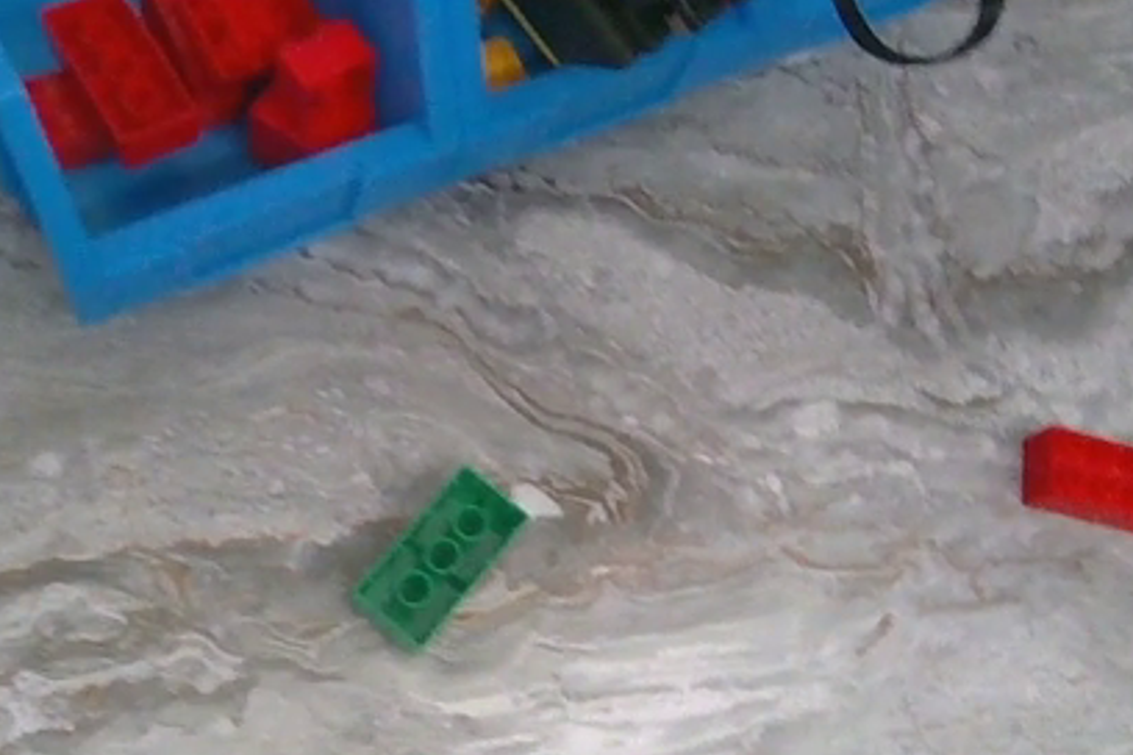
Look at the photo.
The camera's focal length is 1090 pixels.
Operator: If you packed items into a bag while scanning the picture left to right, would the red lego at x=79, y=137 go in after the red studded plastic brick at x=1089, y=478?
a. yes
b. no
Robot: b
Operator: In a pixel editor, which arrow, left or right, would you hold to drag a marker placed on the red studded plastic brick at x=1089, y=478 over to the red lego at x=79, y=137?
a. left
b. right
Robot: a
Operator: If the image is revealed gradually from the bottom up, which of the red lego at x=79, y=137 or the block at x=467, y=528 appears last?
a. the red lego
b. the block
Robot: a
